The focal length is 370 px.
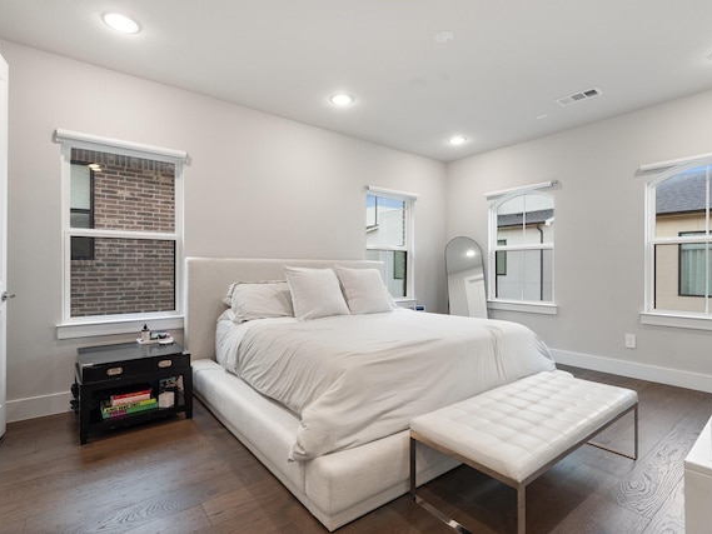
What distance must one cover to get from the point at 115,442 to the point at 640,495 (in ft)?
9.89

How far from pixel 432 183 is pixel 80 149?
4.17 m

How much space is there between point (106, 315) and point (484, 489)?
10.2 ft

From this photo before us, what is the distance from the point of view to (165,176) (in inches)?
134

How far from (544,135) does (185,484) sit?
192 inches

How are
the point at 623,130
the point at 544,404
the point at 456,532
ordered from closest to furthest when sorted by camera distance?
1. the point at 456,532
2. the point at 544,404
3. the point at 623,130

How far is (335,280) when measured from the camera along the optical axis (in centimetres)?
349

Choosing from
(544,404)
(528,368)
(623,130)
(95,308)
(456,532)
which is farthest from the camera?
(623,130)

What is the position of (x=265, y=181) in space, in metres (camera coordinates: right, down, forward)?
(-0.94, -0.89, 3.86)

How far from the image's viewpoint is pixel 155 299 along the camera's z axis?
3.37 metres

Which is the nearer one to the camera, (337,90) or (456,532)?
(456,532)

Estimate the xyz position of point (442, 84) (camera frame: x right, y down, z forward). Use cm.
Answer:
(76, -161, 325)

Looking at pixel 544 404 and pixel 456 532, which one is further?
pixel 544 404

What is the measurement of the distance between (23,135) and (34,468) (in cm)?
228

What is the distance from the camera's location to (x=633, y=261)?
378 centimetres

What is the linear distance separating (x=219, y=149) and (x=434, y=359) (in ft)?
9.29

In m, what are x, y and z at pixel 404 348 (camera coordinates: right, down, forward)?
(0.27, 0.44, 2.02)

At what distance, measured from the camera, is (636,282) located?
12.4ft

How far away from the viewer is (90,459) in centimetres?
216

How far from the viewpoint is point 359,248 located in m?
4.65

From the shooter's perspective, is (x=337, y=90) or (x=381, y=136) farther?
(x=381, y=136)

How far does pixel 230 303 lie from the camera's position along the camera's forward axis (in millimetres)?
3289

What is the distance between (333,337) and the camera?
230 centimetres
